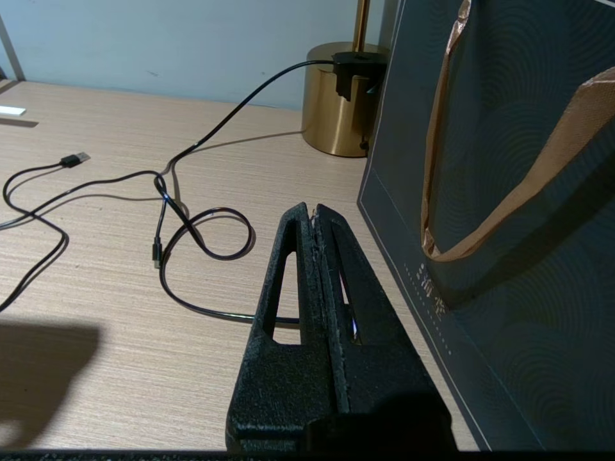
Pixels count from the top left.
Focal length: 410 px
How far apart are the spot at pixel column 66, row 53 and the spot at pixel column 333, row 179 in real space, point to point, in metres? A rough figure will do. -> ~0.48 m
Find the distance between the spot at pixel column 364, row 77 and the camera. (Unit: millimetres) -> ~490 mm
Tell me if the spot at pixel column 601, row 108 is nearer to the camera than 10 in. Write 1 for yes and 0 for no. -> 1
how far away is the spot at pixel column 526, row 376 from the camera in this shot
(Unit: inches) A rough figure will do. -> ~10 in
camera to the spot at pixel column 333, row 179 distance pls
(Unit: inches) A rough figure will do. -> ~20 in
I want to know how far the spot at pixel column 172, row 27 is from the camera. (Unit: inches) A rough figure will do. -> ~23 in
